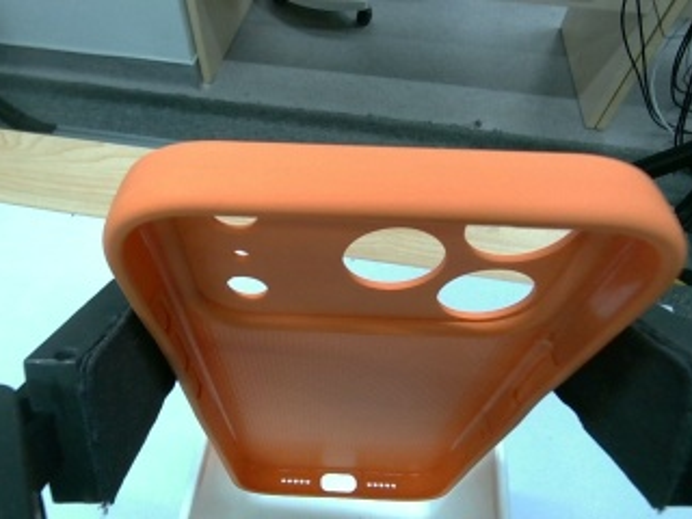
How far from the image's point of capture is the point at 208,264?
71mm

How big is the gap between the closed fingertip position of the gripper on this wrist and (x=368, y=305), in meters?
0.033

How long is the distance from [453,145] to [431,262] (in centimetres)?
111.1

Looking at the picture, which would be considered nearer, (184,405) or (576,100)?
(184,405)

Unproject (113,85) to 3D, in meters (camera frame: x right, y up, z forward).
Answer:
(-0.736, 0.551, 1.432)

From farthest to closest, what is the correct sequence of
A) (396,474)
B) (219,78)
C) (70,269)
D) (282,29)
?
(282,29) → (219,78) → (70,269) → (396,474)

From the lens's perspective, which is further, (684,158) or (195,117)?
(195,117)

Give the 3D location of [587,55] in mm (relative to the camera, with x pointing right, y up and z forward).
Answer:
(723, 616, 1455)

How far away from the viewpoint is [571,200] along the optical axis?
55 millimetres

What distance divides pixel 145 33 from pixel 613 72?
130.6 cm

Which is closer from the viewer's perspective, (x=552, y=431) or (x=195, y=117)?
(x=552, y=431)

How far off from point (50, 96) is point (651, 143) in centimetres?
179.6

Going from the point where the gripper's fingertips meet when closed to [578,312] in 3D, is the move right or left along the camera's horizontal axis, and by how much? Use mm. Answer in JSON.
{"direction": "right", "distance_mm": 35}

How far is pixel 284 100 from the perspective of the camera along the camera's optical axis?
4.693 feet

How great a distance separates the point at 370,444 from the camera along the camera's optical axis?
0.144 metres

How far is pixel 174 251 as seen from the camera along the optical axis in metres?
0.067

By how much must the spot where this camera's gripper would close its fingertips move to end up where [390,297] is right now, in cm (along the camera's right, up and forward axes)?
(0.6, 0.0, -3.5)

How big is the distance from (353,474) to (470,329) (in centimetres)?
11.0

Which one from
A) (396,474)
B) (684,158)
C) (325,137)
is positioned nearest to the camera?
(396,474)

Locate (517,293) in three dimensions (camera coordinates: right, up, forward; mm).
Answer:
(107, -21, 302)

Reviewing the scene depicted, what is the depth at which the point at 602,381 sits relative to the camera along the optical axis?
0.267 ft

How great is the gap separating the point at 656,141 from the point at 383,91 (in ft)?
2.608

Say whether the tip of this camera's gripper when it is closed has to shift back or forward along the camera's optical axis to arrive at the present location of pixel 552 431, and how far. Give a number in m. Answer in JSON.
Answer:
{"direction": "forward", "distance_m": 0.140}

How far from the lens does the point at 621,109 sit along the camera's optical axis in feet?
4.841

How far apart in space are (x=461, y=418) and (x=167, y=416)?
0.182 m

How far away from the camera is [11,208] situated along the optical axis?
0.320m

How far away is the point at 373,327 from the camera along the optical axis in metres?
0.083
